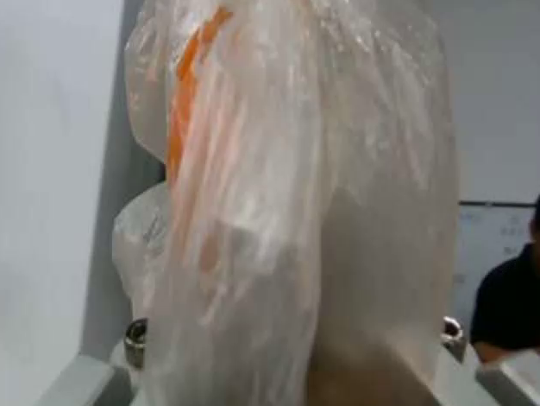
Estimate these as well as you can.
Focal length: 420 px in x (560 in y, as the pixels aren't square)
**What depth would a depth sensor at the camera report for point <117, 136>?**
Around 35.2 in

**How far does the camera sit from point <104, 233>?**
Around 34.0 in

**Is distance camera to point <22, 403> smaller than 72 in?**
Yes

